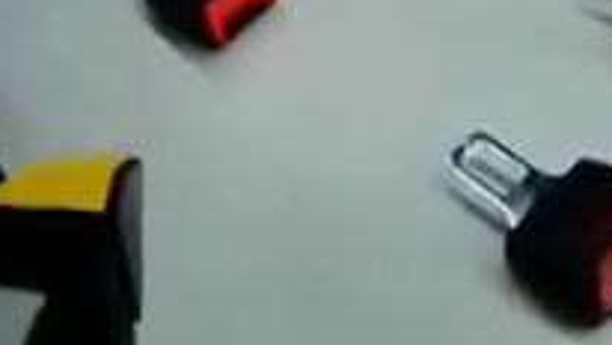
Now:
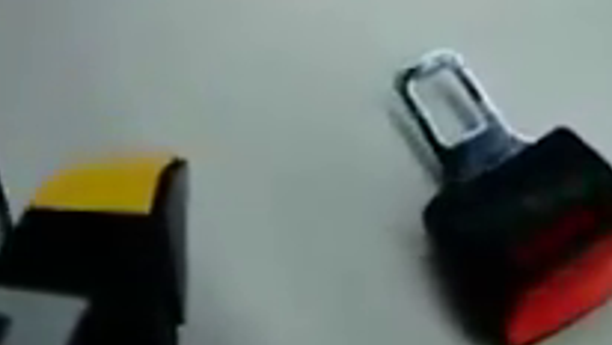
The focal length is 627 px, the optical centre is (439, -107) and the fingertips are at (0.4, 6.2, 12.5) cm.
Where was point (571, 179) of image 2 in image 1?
[604, 186]
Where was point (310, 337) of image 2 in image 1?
out of view
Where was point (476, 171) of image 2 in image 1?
[531, 204]
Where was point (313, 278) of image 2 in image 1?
[423, 318]
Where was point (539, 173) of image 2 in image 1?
[580, 188]
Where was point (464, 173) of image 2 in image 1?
[523, 208]
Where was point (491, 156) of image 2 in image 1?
[538, 191]
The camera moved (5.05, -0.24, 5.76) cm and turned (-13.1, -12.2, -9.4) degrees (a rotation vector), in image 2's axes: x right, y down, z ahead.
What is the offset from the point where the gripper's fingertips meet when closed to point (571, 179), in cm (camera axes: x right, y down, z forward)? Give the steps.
In image 1: (604, 186)
Lens distortion: large, but it has little effect on this depth
Corrected for the turn = (604, 186) rotated by (13.1, 12.2, 9.4) degrees = (697, 73)
Parallax in x = 697 - 571 = 126 px
Pixels from centre = 697 - 439 = 258 px
Depth = (focal length × move right - pixels from centre × move ahead) / parallax = (627 × 5.05 - 258 × 5.76) / 126 = (3166.35 - 1486.08) / 126 = 1680.27 / 126 = 13.3 cm
Right of the camera ≈ 3.1 cm
Down from the camera ≈ 6.7 cm
Offset = (right, down, depth) - fingertips = (3.1, 6.7, 13.3) - (0.4, 6.2, 12.5) = (2.7, 0.5, 0.8) cm
Is that point where the fingertips would close? maybe
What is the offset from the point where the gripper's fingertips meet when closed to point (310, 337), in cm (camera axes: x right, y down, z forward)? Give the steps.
In image 1: out of view, so can't triangulate
Depth ≈ 13.3 cm
Right of the camera ≈ -3.4 cm
Down from the camera ≈ 11.8 cm
Offset = (right, down, depth) - fingertips = (-3.4, 11.8, 13.3) - (0.4, 6.2, 12.5) = (-3.8, 5.6, 0.8) cm
Is that point where the fingertips would close? no
